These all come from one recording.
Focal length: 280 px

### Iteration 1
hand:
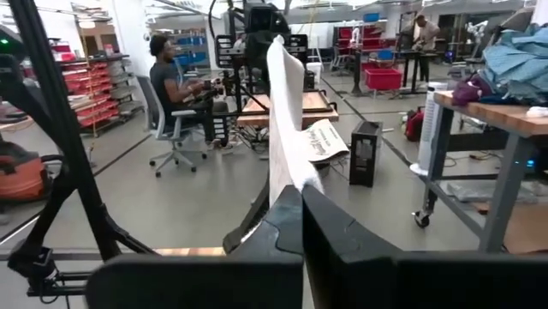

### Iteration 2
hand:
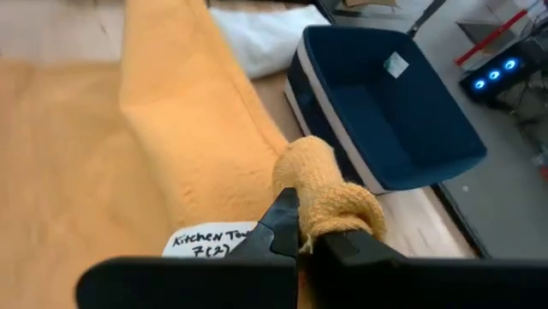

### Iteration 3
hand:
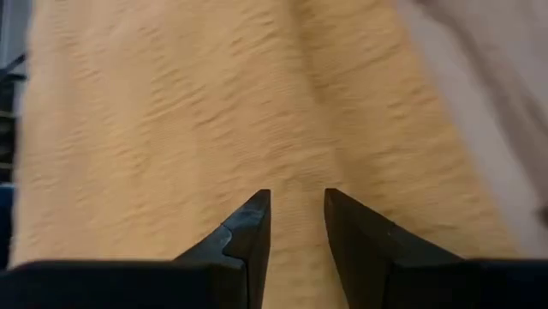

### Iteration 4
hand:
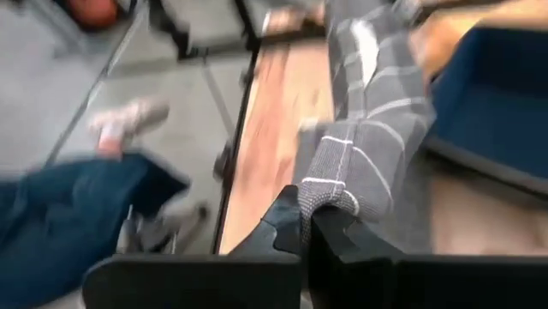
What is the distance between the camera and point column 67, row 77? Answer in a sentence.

It's 2.58 m away.

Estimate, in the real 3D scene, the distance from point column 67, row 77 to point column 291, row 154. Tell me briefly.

About 2.87 m apart.

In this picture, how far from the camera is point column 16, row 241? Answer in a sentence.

The camera is 0.71 m from point column 16, row 241.

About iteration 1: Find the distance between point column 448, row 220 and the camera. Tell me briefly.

Maybe 2.14 m.

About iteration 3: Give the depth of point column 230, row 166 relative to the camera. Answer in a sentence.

The camera is 0.14 m from point column 230, row 166.

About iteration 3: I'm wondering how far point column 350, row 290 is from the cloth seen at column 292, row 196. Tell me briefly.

roughly 0.05 m

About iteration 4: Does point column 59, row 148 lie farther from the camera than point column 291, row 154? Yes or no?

Yes

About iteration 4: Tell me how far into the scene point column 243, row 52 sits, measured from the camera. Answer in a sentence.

It's 0.87 m away.

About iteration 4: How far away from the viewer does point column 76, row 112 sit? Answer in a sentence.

I'd estimate 2.24 m.

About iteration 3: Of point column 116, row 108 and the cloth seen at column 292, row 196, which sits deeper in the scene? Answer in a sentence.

Point column 116, row 108 is further.

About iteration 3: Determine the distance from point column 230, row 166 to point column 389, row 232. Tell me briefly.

~0.09 m

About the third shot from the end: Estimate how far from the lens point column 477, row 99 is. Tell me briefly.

Around 2.53 m.

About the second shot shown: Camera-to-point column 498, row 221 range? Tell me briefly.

Roughly 1.94 m from the viewpoint.

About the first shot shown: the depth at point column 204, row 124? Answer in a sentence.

The depth is 2.34 m.

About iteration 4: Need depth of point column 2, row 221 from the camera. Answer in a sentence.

That's 0.71 m.

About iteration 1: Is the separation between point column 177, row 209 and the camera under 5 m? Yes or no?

Yes

